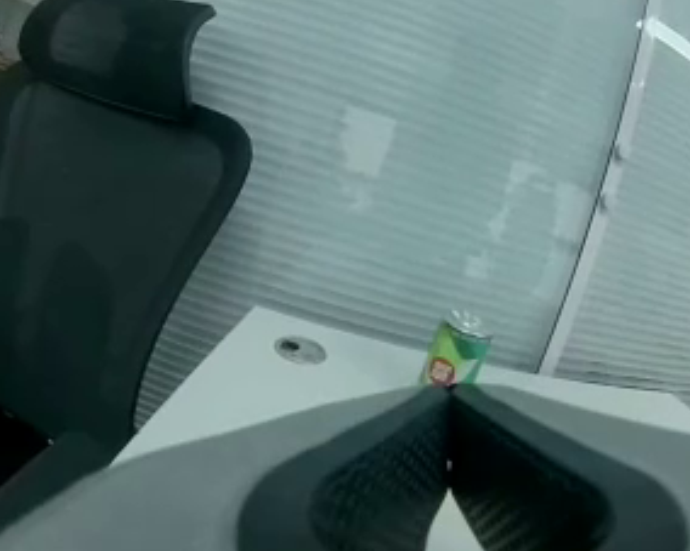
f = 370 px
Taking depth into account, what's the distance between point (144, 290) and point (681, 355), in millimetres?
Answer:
about 1003mm
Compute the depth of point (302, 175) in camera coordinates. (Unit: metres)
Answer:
about 0.591m
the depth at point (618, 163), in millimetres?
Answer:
about 503mm
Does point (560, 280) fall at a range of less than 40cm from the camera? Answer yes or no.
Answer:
no
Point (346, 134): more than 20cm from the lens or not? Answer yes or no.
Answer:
yes
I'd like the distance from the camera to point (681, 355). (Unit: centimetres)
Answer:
about 59.8cm
